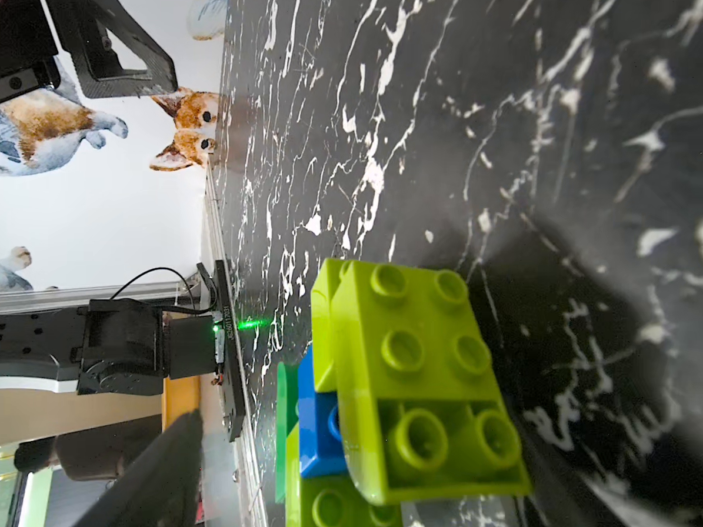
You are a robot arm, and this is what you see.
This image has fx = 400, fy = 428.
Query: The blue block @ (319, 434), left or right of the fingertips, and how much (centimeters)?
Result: 0.9 cm to the left.
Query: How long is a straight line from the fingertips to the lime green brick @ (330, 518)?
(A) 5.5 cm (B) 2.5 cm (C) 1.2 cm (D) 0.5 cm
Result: (B) 2.5 cm
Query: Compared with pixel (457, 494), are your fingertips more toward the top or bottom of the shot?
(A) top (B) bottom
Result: (A) top
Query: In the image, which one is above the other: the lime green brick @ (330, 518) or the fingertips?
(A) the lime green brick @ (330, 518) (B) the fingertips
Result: (B) the fingertips
